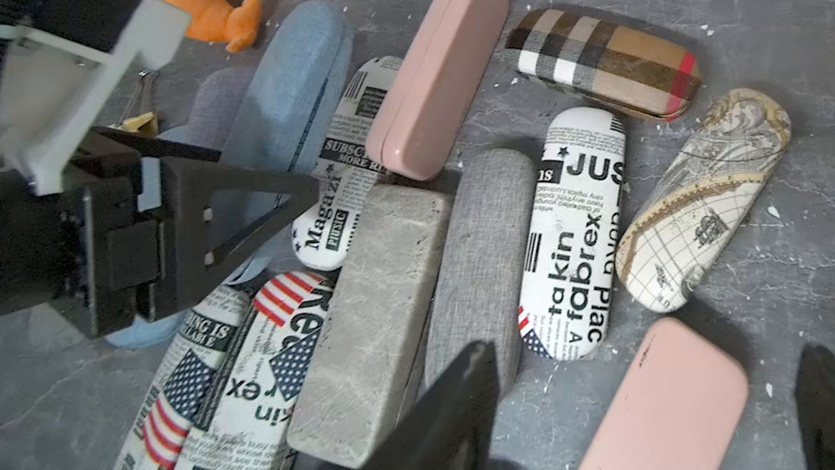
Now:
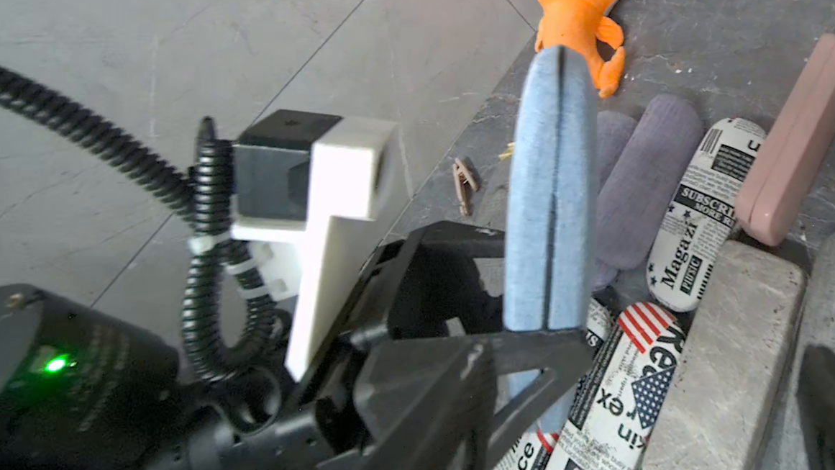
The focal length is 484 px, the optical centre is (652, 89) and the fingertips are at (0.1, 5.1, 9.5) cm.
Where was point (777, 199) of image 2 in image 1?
[406, 134]
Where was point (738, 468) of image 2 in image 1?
[382, 399]
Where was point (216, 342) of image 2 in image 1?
out of view
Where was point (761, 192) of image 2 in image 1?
[390, 129]
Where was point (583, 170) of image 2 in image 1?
out of view
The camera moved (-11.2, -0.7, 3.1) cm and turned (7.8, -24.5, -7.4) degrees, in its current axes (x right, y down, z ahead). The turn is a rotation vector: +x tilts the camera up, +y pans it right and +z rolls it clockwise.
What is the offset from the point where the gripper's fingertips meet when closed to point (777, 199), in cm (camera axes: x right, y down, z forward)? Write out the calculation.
In image 1: (406, 134)
Lens distortion: small
Without the rotation = (406, 134) rotated by (-7.8, 24.5, 7.4) degrees = (622, 177)
Disparity in x = 622 - 777 = -155 px
Pixels from centre = 622 - 652 = -30 px
Depth = (focal length * move right - pixels from centre * move ahead) / disparity = (484 * (-11.2) - (-30) * 3.1) / (-155) = (-5420.8 - (-93)) / (-155) = -5327.8 / (-155) = 34.4 cm
Right of the camera ~ 8.9 cm
Down from the camera ~ 7.3 cm
Offset = (right, down, depth) - fingertips = (8.9, 7.3, 34.4) - (0.1, 5.1, 9.5) = (8.8, 2.2, 24.9) cm
Between the fingers? no
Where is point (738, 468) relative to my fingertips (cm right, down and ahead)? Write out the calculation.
In image 1: (382, 399)
Lens distortion: small
Without the rotation = (382, 399) rotated by (-7.8, 24.5, 7.4) degrees = (563, 421)
Disparity in x = 563 - 738 = -175 px
Pixels from centre = 563 - 652 = -89 px
Depth = (focal length * move right - pixels from centre * move ahead) / disparity = (484 * (-11.2) - (-89) * 3.1) / (-175) = (-5420.8 - (-275.9)) / (-175) = -5144.9 / (-175) = 29.4 cm
Right of the camera ~ 5.3 cm
Down from the camera ~ 21.5 cm
Offset = (right, down, depth) - fingertips = (5.3, 21.5, 29.4) - (0.1, 5.1, 9.5) = (5.2, 16.4, 19.9) cm
Between the fingers? no
